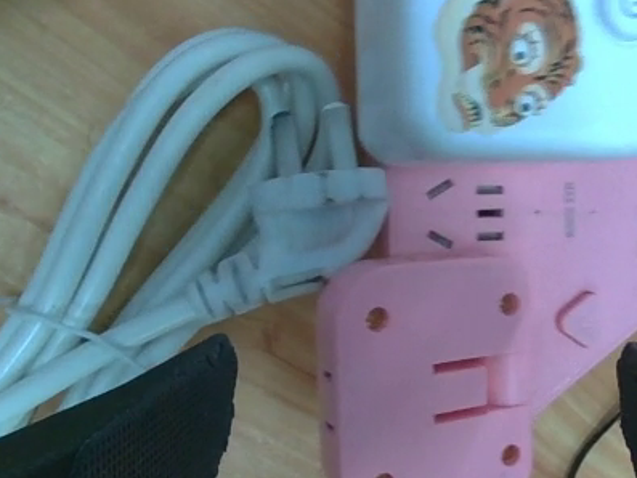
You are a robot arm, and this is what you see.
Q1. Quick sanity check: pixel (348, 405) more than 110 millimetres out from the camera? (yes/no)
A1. yes

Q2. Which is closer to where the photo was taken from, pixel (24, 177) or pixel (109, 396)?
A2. Pixel (109, 396) is closer.

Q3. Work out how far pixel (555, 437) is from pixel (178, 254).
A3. Straight line: 146 millimetres.

